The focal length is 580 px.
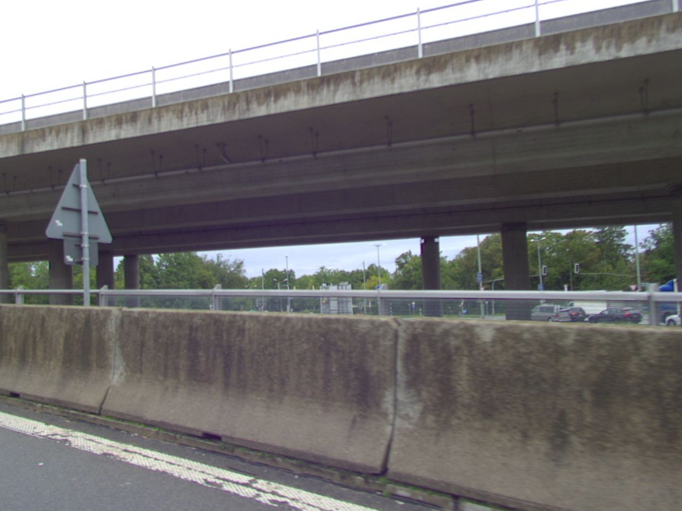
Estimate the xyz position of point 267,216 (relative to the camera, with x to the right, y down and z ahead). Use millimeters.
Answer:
(-3274, -1658, 25517)

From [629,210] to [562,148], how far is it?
15667mm

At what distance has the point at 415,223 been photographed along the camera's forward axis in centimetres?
3170

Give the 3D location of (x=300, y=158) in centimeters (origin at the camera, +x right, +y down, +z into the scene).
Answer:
(-121, -279, 1714)

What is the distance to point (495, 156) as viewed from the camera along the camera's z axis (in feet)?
52.2

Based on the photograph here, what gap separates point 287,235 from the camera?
3364cm

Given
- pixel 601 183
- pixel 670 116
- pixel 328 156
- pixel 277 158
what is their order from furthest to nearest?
1. pixel 601 183
2. pixel 277 158
3. pixel 328 156
4. pixel 670 116

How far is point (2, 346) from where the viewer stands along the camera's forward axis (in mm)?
6286

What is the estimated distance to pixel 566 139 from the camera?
15424 millimetres

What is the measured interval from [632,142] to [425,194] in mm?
9360

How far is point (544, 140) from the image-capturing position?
1557 cm

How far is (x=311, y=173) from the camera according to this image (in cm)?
1717

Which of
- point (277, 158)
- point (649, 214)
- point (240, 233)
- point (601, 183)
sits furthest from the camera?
point (240, 233)

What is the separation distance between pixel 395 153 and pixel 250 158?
4669mm

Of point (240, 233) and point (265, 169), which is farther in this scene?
point (240, 233)

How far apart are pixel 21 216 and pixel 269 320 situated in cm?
1956

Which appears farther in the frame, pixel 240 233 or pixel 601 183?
pixel 240 233

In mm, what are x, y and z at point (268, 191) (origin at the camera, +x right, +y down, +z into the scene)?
(-2228, -1908, 17664)

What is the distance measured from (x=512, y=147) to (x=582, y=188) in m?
7.75

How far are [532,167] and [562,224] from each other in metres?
15.9

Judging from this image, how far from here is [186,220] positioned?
26583 millimetres

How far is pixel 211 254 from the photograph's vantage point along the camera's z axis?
4299 centimetres

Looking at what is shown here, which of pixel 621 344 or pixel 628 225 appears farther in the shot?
pixel 628 225
